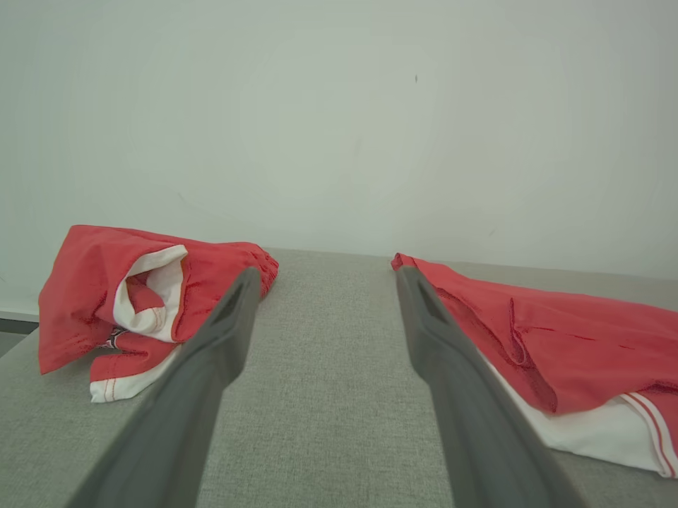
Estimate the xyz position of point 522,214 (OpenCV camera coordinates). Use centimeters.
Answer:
(34.2, -7.4, 65.1)

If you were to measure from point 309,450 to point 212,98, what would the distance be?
57.4 cm

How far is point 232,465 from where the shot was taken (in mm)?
210

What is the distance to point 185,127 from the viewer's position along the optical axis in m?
0.604

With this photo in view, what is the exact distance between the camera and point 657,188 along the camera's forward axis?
2.061 ft

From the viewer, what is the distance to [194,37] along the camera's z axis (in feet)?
1.812

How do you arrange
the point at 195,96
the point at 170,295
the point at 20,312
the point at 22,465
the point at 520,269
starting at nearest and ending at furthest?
1. the point at 22,465
2. the point at 170,295
3. the point at 520,269
4. the point at 195,96
5. the point at 20,312

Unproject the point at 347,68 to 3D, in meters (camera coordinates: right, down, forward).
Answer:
(0.015, -0.301, 0.568)

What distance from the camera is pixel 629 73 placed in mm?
561

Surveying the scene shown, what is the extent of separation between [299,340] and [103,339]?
0.163 metres

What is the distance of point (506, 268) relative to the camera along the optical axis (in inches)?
19.85

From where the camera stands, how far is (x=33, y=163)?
633 millimetres

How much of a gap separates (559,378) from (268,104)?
0.560m

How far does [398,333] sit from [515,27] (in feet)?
1.719

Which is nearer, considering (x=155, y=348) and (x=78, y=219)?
(x=155, y=348)

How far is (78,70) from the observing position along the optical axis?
0.571m

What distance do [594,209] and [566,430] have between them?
0.548 metres

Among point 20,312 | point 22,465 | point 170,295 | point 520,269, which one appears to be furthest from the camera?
point 20,312

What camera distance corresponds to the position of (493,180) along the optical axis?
0.630 meters

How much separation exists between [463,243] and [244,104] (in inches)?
18.66

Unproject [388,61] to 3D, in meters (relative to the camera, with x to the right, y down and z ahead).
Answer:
(0.080, -0.309, 0.563)

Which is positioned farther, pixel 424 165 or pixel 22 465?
pixel 424 165

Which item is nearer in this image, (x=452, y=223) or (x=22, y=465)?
(x=22, y=465)
